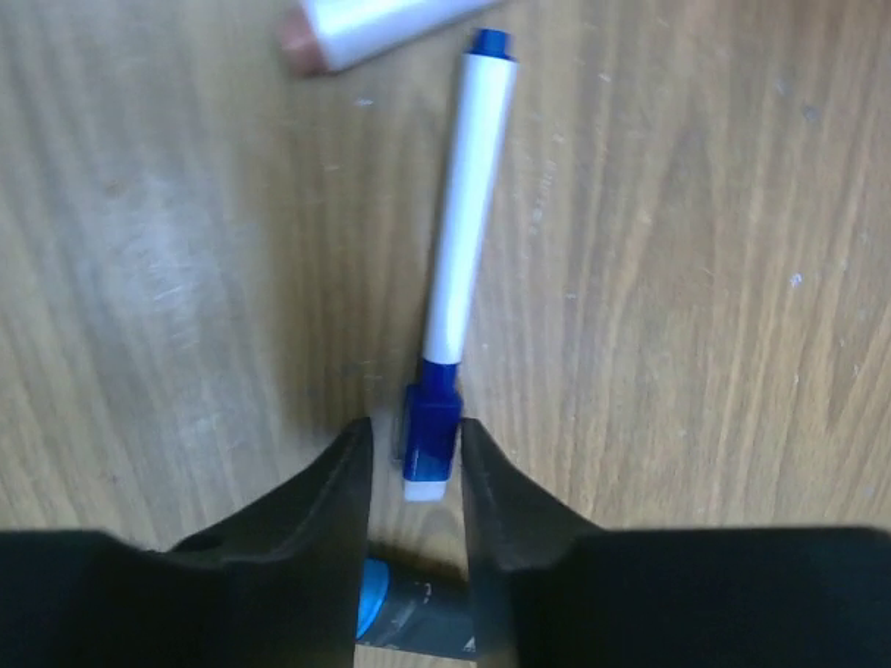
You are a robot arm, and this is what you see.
Q: Side of the pink highlighter with respect to the end effector: left or right?
A: Easy: left.
Q: How much reach is still needed along the approach axis to get level with the pink highlighter?
A: Close to 34 mm.
